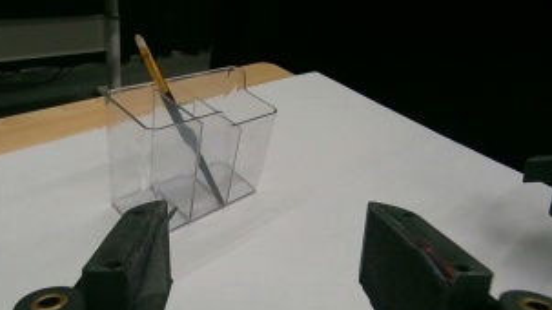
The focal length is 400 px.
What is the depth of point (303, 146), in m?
0.465
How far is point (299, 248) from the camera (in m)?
0.335
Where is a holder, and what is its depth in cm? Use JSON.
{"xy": [188, 144], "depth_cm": 27.6}
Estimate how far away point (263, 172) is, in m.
0.411
